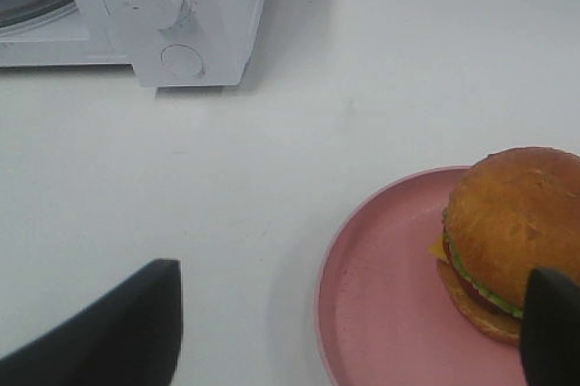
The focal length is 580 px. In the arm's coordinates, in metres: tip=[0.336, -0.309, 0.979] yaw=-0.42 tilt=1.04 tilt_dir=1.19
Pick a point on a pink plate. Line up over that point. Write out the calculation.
Pink plate: at (382, 360)
Where the gripper would land: below the image
Gap right in the image ~ 0.006 m
Gap up in the image ~ 0.070 m
Image right, in the arm's axes = (cos(yaw), sin(yaw)) = (cos(-0.42), sin(-0.42)) = (0.913, -0.408)
Image up, in the arm's axes = (-sin(yaw), cos(yaw)) = (0.408, 0.913)
Move = gap right * image right + gap up * image up = 0.006 * (0.913, -0.408) + 0.070 * (0.408, 0.913) = (0.034, 0.061) m
Goal = tip + move = (0.336, -0.309) + (0.034, 0.061) = (0.370, -0.248) m
Length of the move = sqrt(0.034**2 + 0.061**2) = 0.070 m
Already lined up (within 0.02 m)? 0.070 >= 0.02, so no
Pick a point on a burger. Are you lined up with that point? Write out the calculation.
Burger: at (536, 244)
Where the gripper would land: below the image
Gap right in the image ~ 0.085 m
Gap up in the image ~ 0.096 m
Image right, in the arm's axes = (cos(yaw), sin(yaw)) = (cos(-0.42), sin(-0.42)) = (0.913, -0.408)
Image up, in the arm's axes = (-sin(yaw), cos(yaw)) = (0.408, 0.913)
Move = gap right * image right + gap up * image up = 0.085 * (0.913, -0.408) + 0.096 * (0.408, 0.913) = (0.117, 0.053) m
Goal = tip + move = (0.336, -0.309) + (0.117, 0.053) = (0.453, -0.256) m
Length of the move = sqrt(0.117**2 + 0.053**2) = 0.128 m
Lined up (within 0.02 m)? 0.128 >= 0.02, so no
